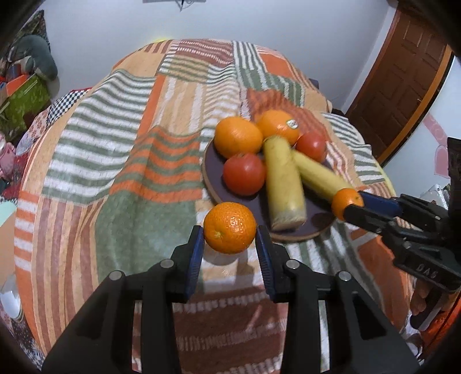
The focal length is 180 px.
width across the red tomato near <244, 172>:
44mm
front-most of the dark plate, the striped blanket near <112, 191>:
The striped blanket
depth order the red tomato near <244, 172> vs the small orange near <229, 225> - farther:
The red tomato
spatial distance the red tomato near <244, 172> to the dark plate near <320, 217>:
107mm
